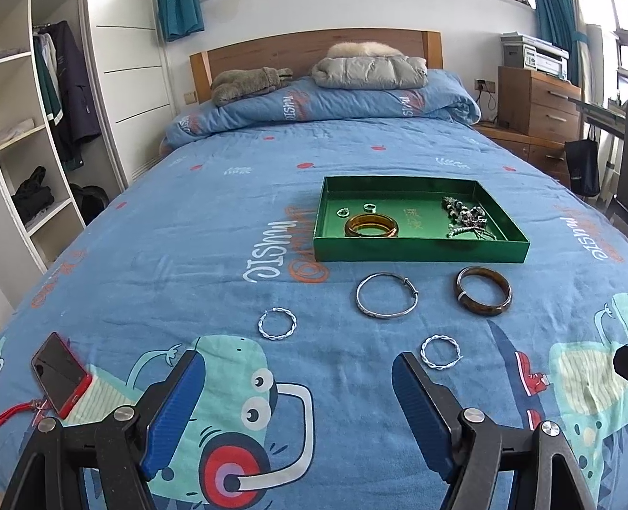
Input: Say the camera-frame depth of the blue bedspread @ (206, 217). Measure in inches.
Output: Estimated at 20.9 inches.
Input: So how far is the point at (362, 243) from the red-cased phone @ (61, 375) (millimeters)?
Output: Somewhere around 436 millimeters.
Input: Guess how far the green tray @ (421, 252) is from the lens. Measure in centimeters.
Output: The depth is 35.2 centimeters.
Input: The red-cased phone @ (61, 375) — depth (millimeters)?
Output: The camera is 252 millimeters from the red-cased phone @ (61, 375).
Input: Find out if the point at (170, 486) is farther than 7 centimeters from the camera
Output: Yes.
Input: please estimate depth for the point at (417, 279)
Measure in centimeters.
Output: It's roughly 33.2 centimeters from the lens.
